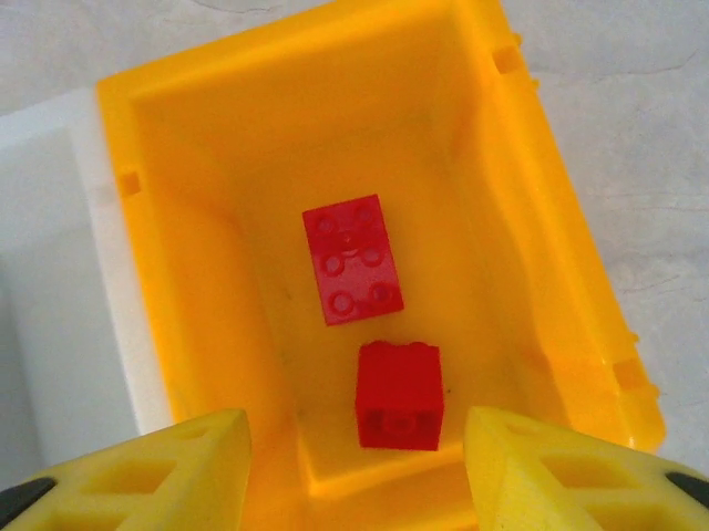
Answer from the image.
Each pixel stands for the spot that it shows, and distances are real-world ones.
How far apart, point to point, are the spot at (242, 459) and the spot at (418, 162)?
14.5cm
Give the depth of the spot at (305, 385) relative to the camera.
18.9cm
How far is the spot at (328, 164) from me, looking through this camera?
19.5cm
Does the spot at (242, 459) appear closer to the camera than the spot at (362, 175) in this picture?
yes
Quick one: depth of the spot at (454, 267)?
18.8cm
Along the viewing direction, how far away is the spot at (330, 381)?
18.9cm
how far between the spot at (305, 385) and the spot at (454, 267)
8.3cm
